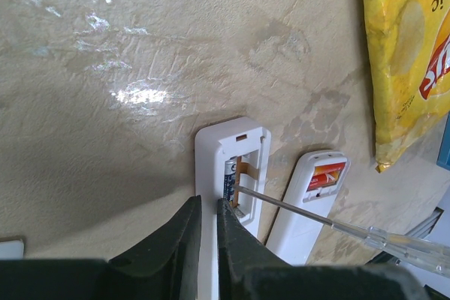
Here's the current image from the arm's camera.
The correct sideways move for the gripper to avoid the batteries @ (230,177) is to the left.
As the camera sees it, getting the remote control @ (233,139) to the batteries @ (230,177) takes a move of 1 mm to the left, 18 mm down and 11 mm forward.
